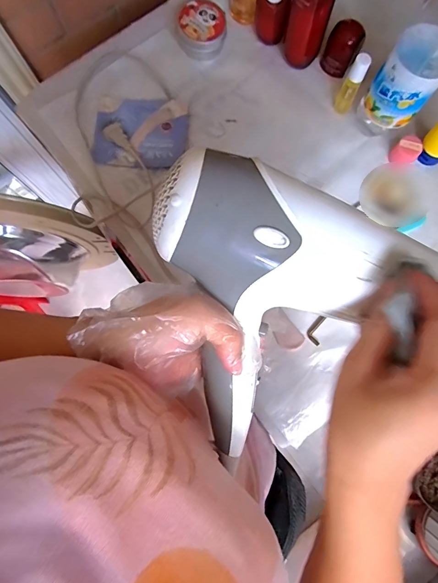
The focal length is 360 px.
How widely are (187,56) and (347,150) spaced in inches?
10.61

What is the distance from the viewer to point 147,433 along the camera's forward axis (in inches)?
7.57

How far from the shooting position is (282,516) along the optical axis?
0.41 metres

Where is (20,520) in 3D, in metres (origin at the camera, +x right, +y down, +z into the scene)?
(-0.080, 0.093, 0.146)

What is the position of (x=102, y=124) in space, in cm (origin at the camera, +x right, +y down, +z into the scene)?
(-16.0, -23.0, 49.4)

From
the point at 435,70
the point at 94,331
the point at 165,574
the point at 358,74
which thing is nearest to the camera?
the point at 165,574

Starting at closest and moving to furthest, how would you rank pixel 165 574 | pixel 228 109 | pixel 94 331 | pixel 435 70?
pixel 165 574 → pixel 94 331 → pixel 435 70 → pixel 228 109

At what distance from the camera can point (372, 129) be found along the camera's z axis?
19.41 inches

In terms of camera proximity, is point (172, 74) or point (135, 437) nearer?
point (135, 437)

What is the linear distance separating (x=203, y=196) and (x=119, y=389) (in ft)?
0.39

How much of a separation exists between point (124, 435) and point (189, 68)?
0.52 meters

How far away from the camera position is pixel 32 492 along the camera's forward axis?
0.499ft

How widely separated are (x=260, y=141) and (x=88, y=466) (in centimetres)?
45.4

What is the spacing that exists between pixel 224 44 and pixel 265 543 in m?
0.60

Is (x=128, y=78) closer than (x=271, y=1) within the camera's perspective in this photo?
No

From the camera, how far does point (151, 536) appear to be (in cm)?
17.0

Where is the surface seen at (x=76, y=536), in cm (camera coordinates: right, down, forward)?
(-6.1, 10.5, 15.4)

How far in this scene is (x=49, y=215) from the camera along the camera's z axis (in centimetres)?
72.4

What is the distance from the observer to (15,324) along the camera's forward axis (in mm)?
257

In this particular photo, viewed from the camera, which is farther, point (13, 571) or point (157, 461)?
point (157, 461)

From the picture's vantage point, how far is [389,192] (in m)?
0.46

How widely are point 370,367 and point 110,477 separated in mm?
144

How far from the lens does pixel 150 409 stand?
20.5 cm
